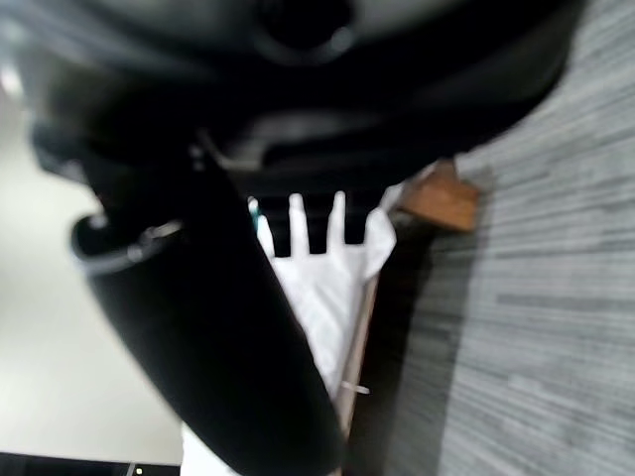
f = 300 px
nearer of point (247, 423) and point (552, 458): point (247, 423)
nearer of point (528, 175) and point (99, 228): point (99, 228)
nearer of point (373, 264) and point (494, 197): point (373, 264)
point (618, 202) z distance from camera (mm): 667
